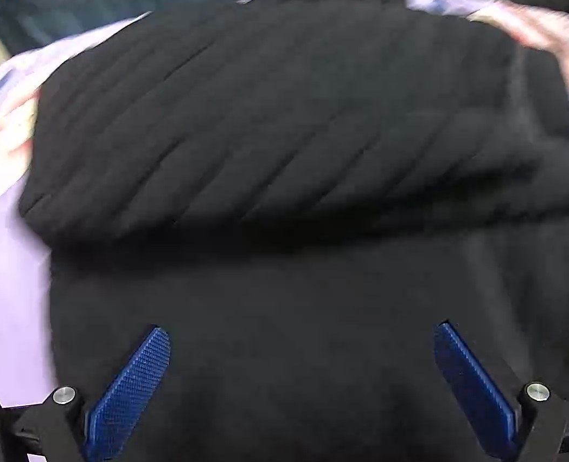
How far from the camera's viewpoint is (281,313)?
18.6 centimetres

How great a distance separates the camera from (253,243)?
0.201 meters

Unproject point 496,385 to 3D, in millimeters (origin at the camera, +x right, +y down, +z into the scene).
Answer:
(54, 41, 67)

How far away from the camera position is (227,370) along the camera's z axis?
171mm

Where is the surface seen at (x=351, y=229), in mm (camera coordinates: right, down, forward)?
(42, -1, 207)

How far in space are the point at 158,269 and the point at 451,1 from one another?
52.3cm

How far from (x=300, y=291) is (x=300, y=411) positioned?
71mm

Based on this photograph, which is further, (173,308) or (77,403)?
(173,308)

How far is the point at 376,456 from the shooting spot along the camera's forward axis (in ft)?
0.509

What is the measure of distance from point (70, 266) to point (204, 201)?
116mm

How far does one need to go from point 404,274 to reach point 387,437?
10.4cm

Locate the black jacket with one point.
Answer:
(303, 168)

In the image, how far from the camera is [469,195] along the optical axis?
7.93 inches

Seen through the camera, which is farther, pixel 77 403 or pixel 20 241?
pixel 20 241

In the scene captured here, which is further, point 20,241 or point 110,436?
point 20,241

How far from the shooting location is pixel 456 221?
21.0cm

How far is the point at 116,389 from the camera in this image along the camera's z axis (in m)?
0.075

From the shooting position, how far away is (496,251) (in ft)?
0.685
